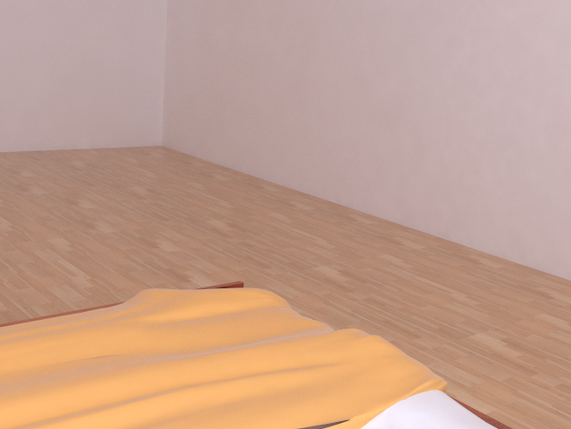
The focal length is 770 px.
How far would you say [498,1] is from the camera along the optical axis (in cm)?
334

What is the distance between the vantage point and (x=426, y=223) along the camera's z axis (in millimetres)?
3815

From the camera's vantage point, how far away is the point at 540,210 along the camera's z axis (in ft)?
10.8

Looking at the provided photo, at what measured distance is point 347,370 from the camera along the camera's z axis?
1.45 metres

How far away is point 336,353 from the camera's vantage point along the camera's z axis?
150 cm

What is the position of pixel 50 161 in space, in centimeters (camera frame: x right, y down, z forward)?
(-148, -34, 498)

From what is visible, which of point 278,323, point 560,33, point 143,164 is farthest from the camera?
point 143,164

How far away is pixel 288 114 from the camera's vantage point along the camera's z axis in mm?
4613

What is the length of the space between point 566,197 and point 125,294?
1812mm

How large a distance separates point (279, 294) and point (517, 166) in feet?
4.17

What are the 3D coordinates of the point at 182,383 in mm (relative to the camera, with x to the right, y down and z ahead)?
(-176, 288, 1362)

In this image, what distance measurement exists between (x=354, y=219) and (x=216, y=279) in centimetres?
124

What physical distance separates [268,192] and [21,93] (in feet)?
6.14

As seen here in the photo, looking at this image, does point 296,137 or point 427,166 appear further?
point 296,137

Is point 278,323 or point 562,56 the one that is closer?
point 278,323

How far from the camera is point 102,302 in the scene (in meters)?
2.64

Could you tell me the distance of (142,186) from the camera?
175 inches

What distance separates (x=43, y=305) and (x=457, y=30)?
2180mm

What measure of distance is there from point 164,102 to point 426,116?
8.52 ft

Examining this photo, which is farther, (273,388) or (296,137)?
(296,137)

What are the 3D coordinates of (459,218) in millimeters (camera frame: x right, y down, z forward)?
(828, 22, 3643)

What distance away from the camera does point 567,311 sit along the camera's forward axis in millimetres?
2822

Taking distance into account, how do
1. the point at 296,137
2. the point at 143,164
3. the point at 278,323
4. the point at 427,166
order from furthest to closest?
the point at 143,164 > the point at 296,137 > the point at 427,166 > the point at 278,323
